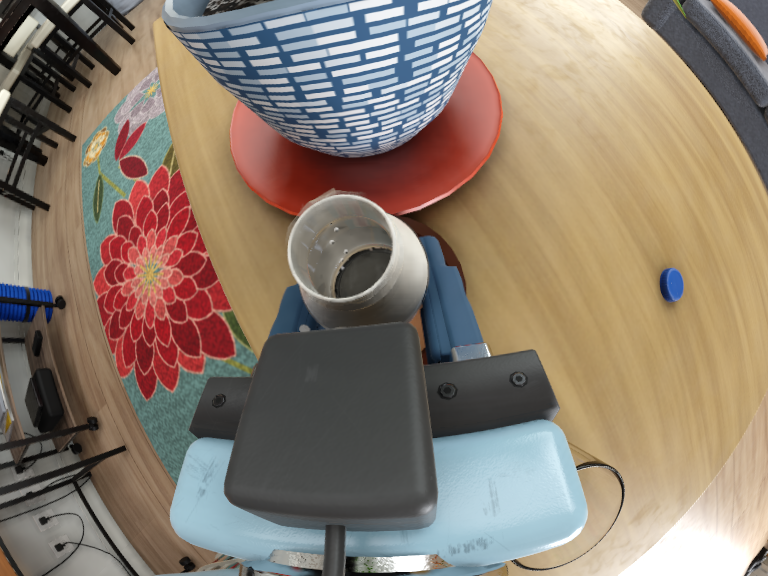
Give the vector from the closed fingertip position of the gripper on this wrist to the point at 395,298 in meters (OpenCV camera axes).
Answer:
(0.008, 0.015, -0.071)

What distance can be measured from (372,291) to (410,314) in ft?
0.108

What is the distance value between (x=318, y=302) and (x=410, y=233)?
40mm

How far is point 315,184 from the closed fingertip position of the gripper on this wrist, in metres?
0.117

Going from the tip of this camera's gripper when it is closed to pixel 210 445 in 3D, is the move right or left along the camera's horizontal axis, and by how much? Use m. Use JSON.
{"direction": "left", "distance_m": 0.038}

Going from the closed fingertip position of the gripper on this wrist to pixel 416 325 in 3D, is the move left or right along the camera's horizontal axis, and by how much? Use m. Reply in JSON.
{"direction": "right", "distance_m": 0.027}

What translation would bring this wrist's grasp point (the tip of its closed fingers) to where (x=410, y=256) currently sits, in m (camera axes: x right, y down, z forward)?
(0.013, 0.002, -0.069)

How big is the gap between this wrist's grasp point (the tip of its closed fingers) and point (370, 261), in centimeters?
0.7

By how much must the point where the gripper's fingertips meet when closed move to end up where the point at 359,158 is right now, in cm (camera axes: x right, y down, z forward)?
(-1.5, -9.5, 7.5)

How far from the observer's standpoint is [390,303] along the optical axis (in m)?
0.086

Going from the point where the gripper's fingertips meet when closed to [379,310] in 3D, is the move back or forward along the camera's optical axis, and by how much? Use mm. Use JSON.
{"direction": "back", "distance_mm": 72}

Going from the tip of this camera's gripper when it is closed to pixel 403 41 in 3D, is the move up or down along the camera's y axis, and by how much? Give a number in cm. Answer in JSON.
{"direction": "up", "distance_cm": 8.8}

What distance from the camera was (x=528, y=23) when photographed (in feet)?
0.818

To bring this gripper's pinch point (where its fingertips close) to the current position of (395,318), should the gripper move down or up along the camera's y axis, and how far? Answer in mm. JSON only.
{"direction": "down", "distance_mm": 21}

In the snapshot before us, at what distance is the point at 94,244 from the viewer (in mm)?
789

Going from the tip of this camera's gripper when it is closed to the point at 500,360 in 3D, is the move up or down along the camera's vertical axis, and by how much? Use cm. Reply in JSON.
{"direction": "down", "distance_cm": 3.0}

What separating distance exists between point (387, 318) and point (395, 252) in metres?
0.028

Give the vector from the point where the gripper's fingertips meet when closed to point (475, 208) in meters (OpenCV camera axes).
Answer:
(0.078, -0.051, 0.069)

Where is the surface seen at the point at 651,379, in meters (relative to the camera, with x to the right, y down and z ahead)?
(0.254, 0.087, 0.197)

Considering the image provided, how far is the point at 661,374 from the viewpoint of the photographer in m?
0.196
